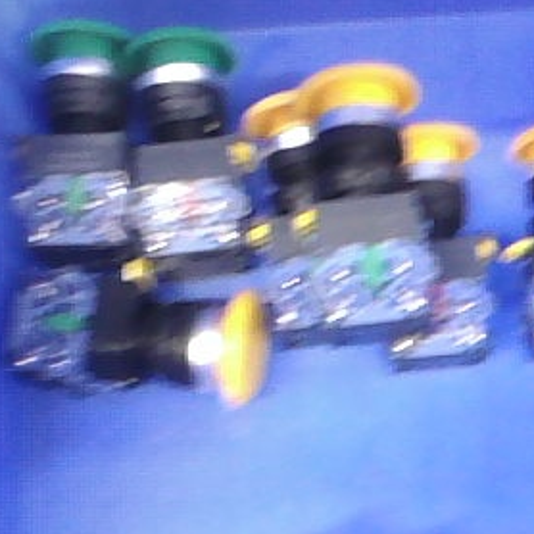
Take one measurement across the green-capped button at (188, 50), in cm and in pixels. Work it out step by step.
True size ≈ 3.3 cm
Edges: (129, 52), (231, 50)
Size in the image = √((231 − 129)² + (52 − 50)²) = 102 px
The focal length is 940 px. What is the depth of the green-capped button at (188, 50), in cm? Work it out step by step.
Distance from the camera = focal length × true size / size in the image = 940 × 3.3 / 102 = 30.4 cm
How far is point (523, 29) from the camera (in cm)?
34.7
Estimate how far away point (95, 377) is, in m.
0.300
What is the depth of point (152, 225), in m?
0.302
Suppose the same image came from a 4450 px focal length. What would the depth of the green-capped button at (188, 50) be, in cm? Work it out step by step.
Distance from the camera = focal length × true size / size in the image = 4450 × 3.3 / 102 = 144.0 cm
